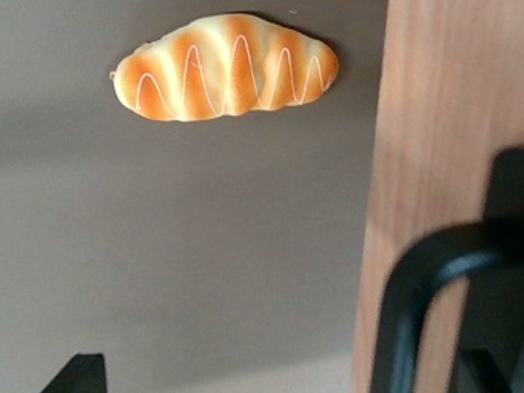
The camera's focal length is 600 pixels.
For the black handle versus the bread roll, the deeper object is the bread roll.
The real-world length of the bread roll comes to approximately 0.135 metres.
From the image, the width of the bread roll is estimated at 0.059 metres.
